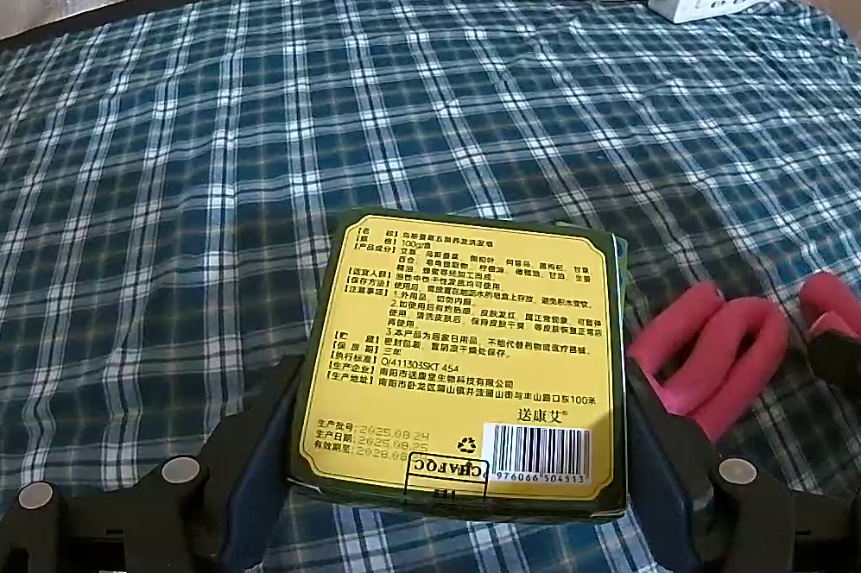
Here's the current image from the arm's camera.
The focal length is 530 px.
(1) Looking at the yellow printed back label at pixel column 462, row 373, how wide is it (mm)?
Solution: 59 mm
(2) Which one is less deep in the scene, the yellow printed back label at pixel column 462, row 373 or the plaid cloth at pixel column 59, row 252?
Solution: the yellow printed back label
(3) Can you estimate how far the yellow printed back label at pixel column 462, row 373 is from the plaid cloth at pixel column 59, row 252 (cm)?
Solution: 19.9 cm
